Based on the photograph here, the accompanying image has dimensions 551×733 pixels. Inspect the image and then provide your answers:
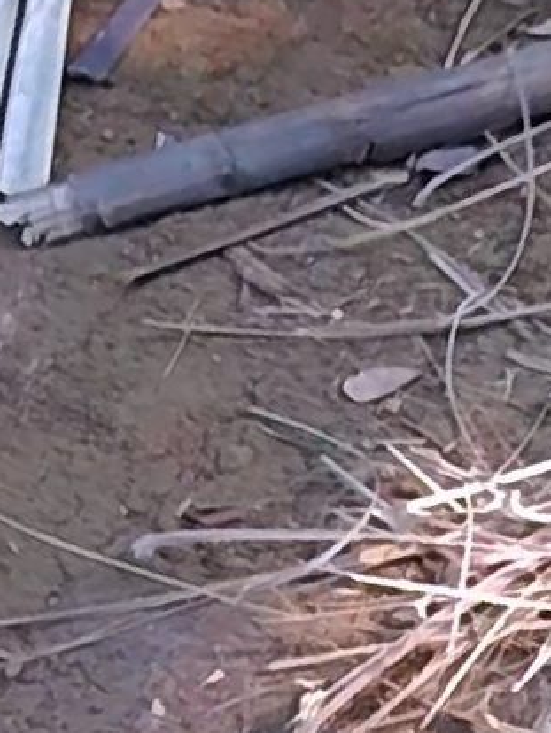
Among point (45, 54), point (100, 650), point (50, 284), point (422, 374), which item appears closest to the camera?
point (100, 650)

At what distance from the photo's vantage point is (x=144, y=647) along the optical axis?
2.843 ft

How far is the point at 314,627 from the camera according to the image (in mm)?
867

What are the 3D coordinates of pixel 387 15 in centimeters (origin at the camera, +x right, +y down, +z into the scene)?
(13.3, -41.4, 146.0)

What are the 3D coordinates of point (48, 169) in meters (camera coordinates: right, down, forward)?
(-0.236, -0.202, 1.249)

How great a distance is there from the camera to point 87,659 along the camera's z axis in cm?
86.1

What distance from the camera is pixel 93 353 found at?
3.583ft

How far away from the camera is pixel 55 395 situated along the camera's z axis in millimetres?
1052

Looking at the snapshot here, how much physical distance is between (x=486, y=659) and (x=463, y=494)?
0.148 metres

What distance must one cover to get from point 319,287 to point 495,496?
0.315 meters

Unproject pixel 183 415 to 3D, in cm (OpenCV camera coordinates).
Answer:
(-8.1, 4.4, 102.4)

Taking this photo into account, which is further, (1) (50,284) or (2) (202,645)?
(1) (50,284)

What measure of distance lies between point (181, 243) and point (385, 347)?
246 mm

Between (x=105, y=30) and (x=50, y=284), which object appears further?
(x=105, y=30)

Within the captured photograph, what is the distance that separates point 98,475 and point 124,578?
4.29 inches

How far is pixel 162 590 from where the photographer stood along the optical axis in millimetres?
897

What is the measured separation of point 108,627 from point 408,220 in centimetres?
53.8

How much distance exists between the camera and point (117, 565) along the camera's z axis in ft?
2.997

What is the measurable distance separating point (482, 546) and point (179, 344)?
1.207ft

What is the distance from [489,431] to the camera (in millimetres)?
991

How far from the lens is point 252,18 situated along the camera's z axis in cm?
145.5

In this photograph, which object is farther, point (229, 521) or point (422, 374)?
point (422, 374)

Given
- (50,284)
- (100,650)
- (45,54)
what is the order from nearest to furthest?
(100,650), (50,284), (45,54)
